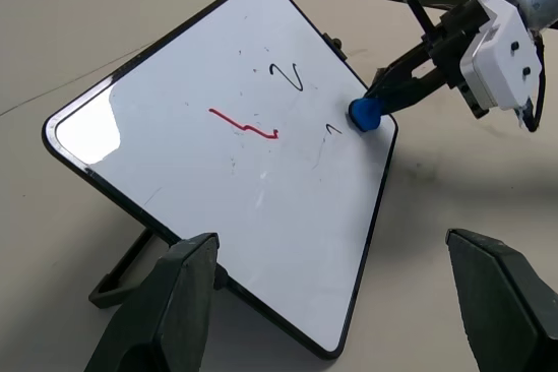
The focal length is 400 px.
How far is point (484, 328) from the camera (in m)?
0.099
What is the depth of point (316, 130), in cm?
33.9
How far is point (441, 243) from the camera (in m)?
0.328
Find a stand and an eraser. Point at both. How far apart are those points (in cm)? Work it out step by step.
Stand: at (108, 296), depth: about 26.7 cm
Eraser: at (365, 110), depth: about 37.7 cm
Difference in the image plane: about 24.5 cm
Depth difference = 37.7 - 26.7 = 11.0 cm
Distance = sqrt(difference in the image plane^2 + depth difference^2) = sqrt(24.5^2 + 11.0^2) = 26.9 cm
